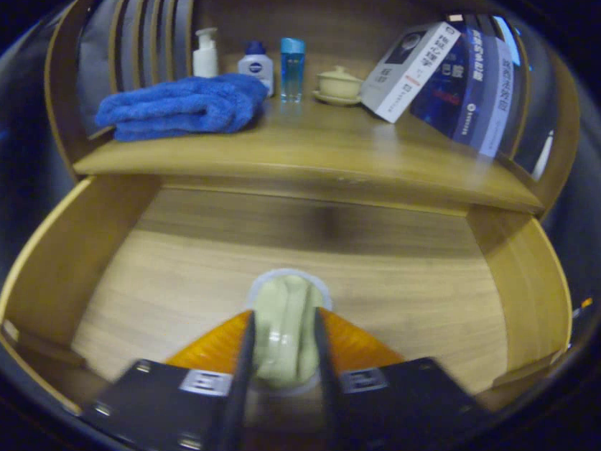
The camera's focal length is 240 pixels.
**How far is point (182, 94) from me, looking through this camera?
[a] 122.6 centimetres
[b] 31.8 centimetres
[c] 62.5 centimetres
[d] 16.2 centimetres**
d

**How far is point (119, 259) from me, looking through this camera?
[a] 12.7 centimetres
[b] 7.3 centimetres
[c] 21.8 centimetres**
c

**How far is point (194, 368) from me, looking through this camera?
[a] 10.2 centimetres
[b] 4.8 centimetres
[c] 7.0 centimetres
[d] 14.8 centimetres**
c

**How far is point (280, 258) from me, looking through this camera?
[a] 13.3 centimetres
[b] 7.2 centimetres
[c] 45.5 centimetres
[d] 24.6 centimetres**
d

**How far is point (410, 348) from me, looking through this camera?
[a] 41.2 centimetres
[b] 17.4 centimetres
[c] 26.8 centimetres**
b

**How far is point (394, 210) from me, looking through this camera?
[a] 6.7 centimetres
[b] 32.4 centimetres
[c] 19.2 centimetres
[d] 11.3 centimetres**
b

